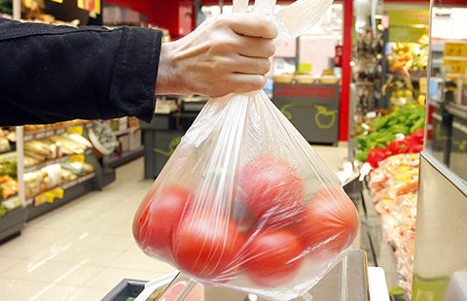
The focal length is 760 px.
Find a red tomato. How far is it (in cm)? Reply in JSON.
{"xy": [160, 219], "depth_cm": 86.5}
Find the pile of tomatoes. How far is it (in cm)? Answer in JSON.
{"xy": [246, 225], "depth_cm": 85.6}
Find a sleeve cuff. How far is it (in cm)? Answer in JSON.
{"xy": [136, 72], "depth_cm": 81.0}
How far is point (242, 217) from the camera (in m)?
0.857
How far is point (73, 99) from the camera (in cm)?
81.5
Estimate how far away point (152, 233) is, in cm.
86.8
